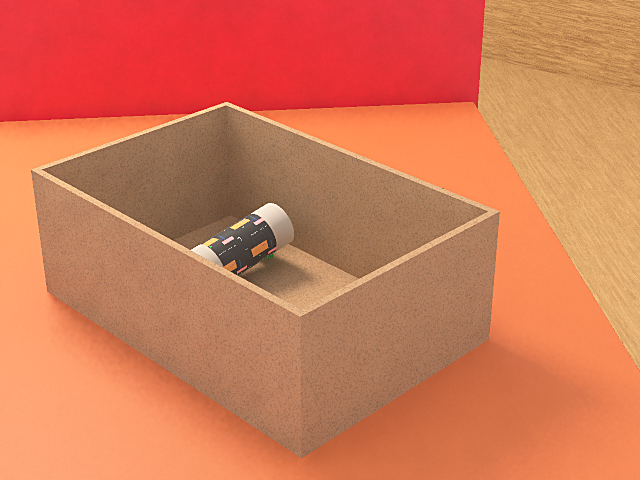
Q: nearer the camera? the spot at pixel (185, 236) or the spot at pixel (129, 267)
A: spot at pixel (129, 267)
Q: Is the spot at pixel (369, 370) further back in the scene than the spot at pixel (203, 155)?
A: no
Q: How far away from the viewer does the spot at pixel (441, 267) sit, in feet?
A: 5.2
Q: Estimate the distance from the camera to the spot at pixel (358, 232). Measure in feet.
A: 6.1
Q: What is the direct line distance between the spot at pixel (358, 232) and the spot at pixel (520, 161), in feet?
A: 9.3
